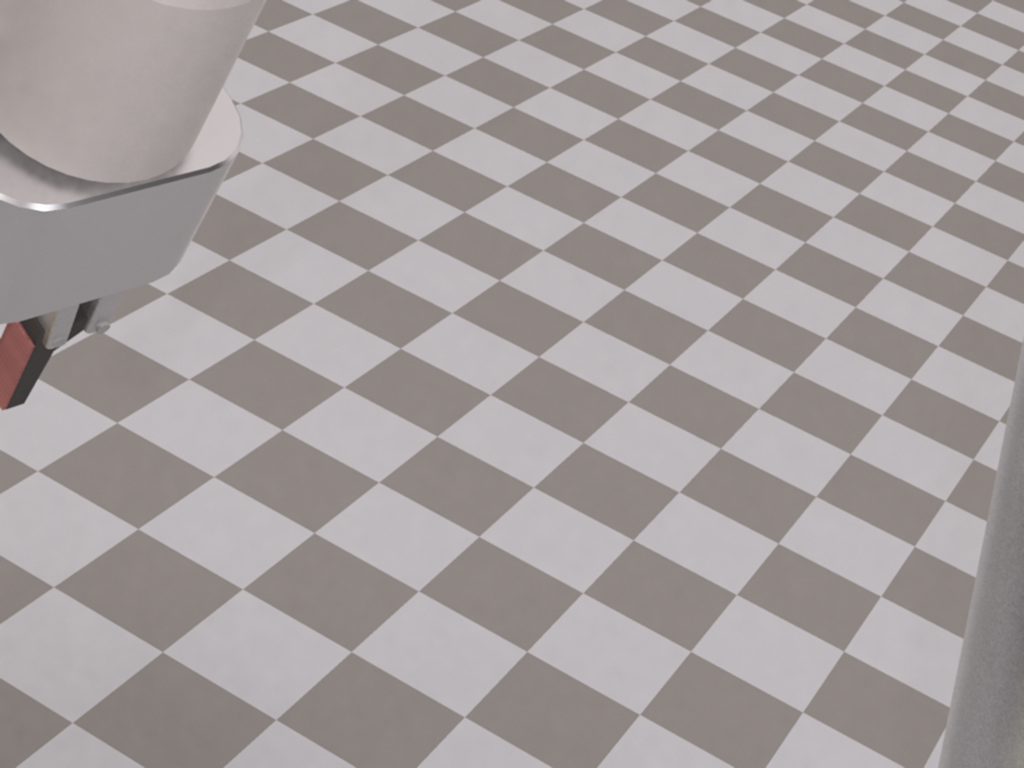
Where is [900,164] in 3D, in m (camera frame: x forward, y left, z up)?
(1.243, -0.252, 0.142)

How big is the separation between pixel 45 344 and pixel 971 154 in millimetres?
869

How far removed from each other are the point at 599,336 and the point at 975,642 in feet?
2.095

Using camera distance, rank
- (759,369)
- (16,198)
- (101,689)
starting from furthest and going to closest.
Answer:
1. (759,369)
2. (101,689)
3. (16,198)

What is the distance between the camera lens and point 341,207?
0.998 m

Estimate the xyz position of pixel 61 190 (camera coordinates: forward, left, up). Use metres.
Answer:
(0.452, 0.106, 0.046)

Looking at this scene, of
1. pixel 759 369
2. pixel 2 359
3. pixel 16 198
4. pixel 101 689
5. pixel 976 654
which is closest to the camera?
pixel 976 654

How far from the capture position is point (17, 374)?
0.567m

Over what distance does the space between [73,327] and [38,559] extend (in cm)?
17.2

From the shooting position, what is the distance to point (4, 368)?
0.571 m

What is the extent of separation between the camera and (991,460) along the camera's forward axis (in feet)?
3.105

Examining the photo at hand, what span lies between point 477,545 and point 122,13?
15.83 inches

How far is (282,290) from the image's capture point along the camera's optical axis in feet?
2.992

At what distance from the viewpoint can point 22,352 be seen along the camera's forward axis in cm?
56.1

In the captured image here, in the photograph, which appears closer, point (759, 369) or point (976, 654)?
point (976, 654)

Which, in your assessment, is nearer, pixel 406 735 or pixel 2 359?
pixel 2 359

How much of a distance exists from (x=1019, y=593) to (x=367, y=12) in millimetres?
983

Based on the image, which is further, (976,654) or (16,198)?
(16,198)

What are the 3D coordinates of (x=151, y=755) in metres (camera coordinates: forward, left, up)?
(0.637, 0.120, -0.124)

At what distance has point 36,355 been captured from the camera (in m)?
0.562

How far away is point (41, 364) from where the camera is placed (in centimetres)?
56.9

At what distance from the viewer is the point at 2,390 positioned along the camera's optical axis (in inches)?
22.68

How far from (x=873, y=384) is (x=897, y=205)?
0.237 m
